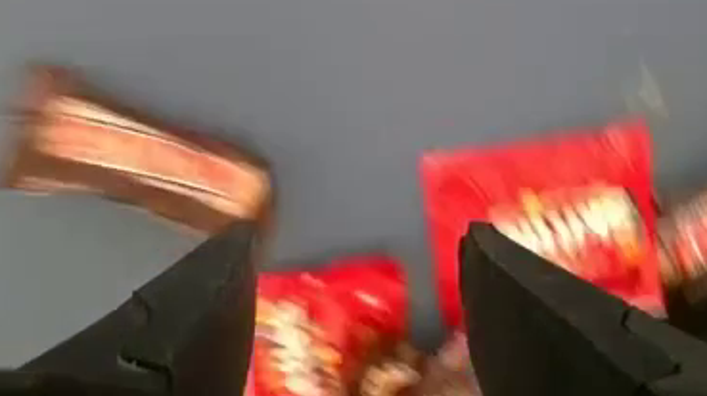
Input: Where along the depth axis is the brown wrapper @ x=94, y=150, counting from the camera, in centimeters? Format: JSON
Output: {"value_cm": 20.9}
Input: Compared with the jaws, is the brown wrapper @ x=94, y=150 on the left or the right? Format: JSON
Output: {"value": "left"}
